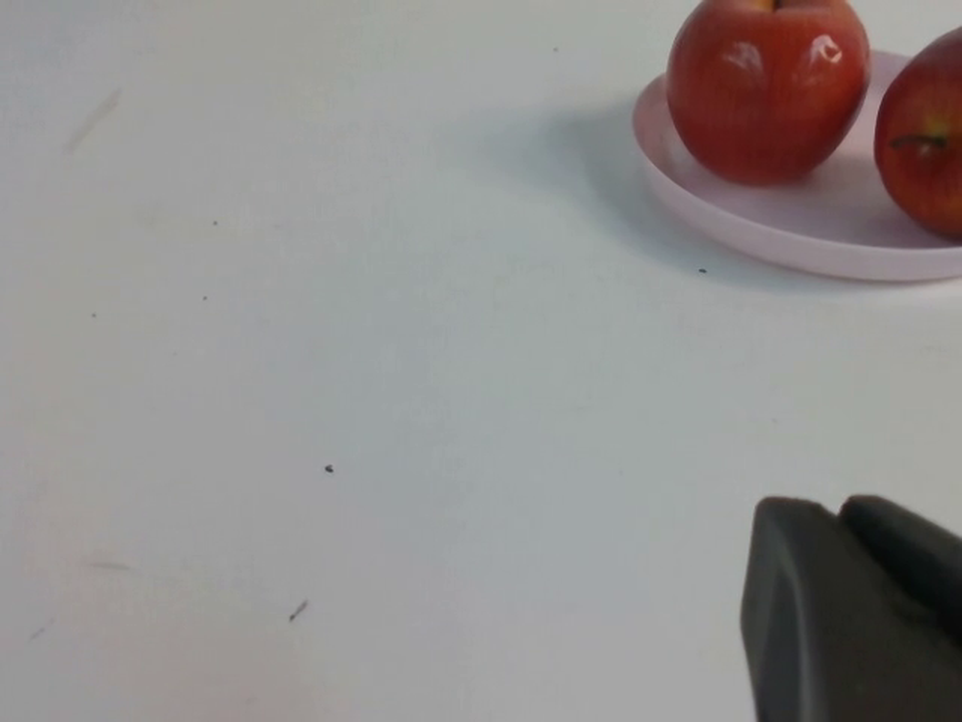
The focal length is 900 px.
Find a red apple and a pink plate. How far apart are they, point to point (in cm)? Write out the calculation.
Red apple: at (920, 112), depth ~ 33.0 cm
Pink plate: at (833, 224), depth ~ 37.1 cm
Gap in the image plane ~ 3.7 cm
Depth gap = 37.1 - 33.0 = 4.1 cm
Total distance = sqrt(gap in the image plane**2 + depth gap**2) = sqrt(3.7**2 + 4.1**2) = 5.5 cm
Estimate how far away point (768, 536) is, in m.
0.102
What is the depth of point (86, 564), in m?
0.260
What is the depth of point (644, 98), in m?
0.418
